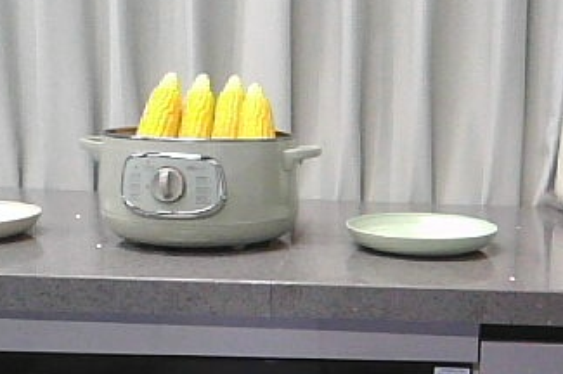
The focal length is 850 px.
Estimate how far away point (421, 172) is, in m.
1.504
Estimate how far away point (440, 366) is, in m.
0.939
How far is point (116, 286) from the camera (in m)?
0.901
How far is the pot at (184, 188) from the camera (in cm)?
101.8
